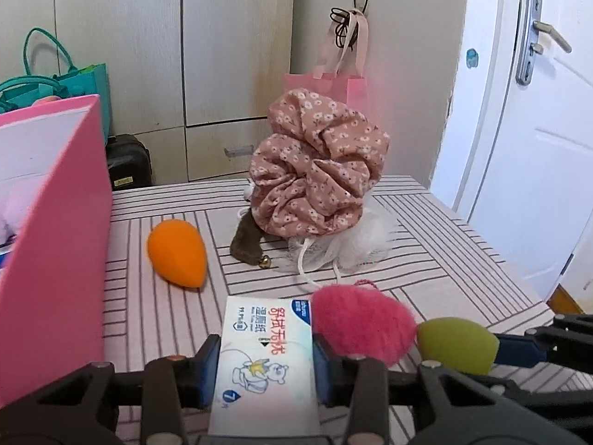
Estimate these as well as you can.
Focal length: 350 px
> Is the orange sponge more than 0.08 metres in width? Reply YES or NO.
NO
> Does the orange sponge lie farther from the camera than the pink box at (42, 323), or closer to it?
farther
> If the pink box at (42, 323) were picked up and set down at the orange sponge, which way would it have moved across the image: left or right?
right
> As the frame is displayed, does the pink box at (42, 323) sit down or up from the orange sponge?
down
